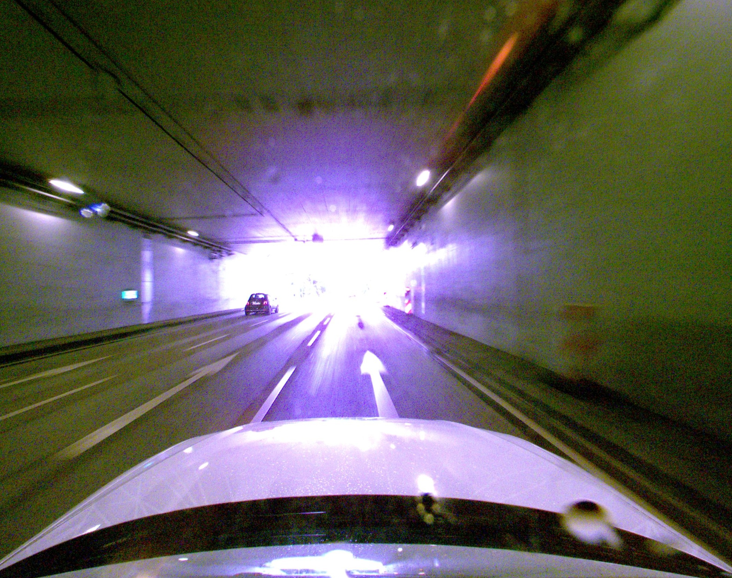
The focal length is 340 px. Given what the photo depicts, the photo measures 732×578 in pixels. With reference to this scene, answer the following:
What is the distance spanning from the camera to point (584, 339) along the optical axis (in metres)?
4.64

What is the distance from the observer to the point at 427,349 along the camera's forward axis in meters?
8.39

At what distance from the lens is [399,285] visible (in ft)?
73.7

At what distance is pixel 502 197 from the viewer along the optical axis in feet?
23.8

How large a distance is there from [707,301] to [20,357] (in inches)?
483

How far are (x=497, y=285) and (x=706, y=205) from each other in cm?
445

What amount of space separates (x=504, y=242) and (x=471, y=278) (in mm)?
2109

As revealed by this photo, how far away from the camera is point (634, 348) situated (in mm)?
4115

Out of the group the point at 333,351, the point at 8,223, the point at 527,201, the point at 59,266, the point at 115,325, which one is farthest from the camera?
the point at 115,325

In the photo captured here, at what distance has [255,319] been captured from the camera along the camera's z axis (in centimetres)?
1811

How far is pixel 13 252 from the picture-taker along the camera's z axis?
29.1 ft

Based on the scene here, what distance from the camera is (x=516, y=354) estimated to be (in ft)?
22.1

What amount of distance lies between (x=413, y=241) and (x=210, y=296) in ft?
46.5

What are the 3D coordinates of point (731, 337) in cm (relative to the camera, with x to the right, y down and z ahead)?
(314, 41, 316)

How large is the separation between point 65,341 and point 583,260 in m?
13.3

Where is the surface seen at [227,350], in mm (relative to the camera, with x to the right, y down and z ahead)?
(-3657, 1581, 8741)

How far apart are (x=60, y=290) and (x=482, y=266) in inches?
503

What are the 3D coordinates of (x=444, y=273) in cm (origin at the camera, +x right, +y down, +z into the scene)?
(265, -52, 1182)

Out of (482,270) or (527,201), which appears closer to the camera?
(527,201)

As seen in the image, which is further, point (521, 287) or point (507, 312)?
point (507, 312)

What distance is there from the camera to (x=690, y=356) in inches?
137

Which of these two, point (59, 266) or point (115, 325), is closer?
point (59, 266)

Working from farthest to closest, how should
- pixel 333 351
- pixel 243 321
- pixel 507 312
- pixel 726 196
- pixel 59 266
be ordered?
pixel 243 321, pixel 59 266, pixel 333 351, pixel 507 312, pixel 726 196
